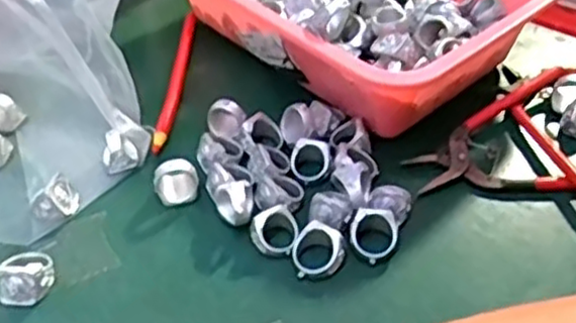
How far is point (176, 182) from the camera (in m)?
0.415
